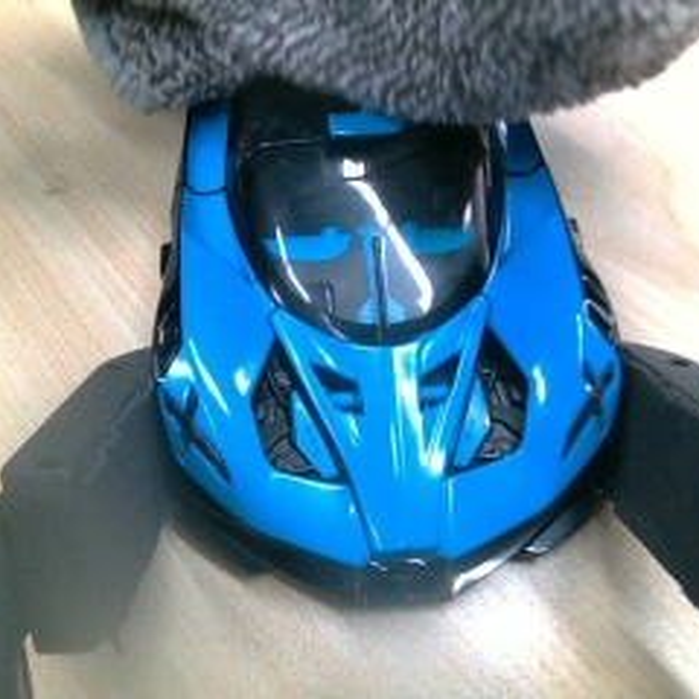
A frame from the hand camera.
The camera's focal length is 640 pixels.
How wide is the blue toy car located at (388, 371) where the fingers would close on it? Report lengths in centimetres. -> 5.9
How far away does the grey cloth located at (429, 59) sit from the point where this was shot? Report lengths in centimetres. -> 8.9
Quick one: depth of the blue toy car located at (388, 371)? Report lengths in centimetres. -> 7.6
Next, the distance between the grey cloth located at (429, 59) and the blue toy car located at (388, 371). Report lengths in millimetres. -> 46
